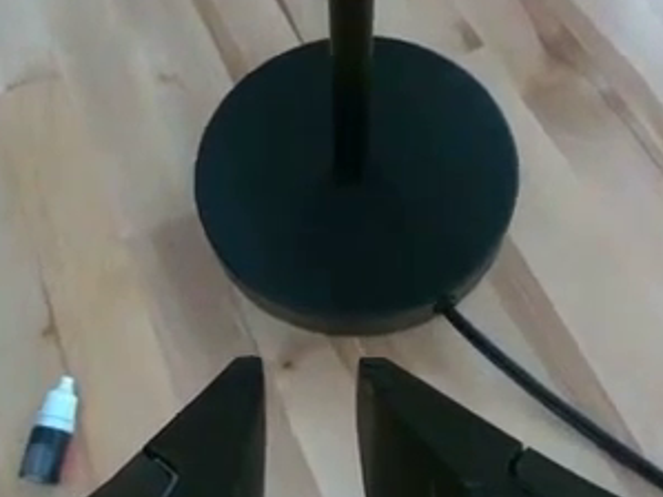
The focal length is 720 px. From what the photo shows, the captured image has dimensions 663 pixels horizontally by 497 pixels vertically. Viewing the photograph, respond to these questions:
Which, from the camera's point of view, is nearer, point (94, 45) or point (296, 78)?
point (296, 78)

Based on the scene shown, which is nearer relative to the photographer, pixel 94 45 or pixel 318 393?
pixel 318 393

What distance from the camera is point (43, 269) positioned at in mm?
358

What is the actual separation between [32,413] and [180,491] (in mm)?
298

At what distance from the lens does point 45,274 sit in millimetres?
357

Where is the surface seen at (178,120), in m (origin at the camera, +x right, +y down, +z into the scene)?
(-0.084, -0.070, 0.391)

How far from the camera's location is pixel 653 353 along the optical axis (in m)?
0.330

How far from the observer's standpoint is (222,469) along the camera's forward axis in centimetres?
6.9

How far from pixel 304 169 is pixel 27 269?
0.497 feet

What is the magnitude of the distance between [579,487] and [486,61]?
1.159ft

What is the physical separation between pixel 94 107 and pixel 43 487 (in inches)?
8.10

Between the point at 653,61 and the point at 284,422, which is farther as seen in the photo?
the point at 653,61

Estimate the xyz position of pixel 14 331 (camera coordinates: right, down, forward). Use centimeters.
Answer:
(-15.8, 4.1, 34.5)

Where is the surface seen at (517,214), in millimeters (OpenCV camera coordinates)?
(88, -16, 360)

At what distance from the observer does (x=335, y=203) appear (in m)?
0.336

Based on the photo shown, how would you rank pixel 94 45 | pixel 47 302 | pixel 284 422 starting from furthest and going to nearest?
pixel 94 45 → pixel 47 302 → pixel 284 422

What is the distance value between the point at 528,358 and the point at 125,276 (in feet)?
0.641

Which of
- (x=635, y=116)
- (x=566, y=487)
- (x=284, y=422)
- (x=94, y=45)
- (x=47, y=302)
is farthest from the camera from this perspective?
(x=94, y=45)

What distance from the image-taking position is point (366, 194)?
33.7cm

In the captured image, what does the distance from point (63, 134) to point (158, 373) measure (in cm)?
15.1

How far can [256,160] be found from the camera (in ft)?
1.142

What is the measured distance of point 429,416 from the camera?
3.52 inches

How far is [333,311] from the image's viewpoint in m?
0.316
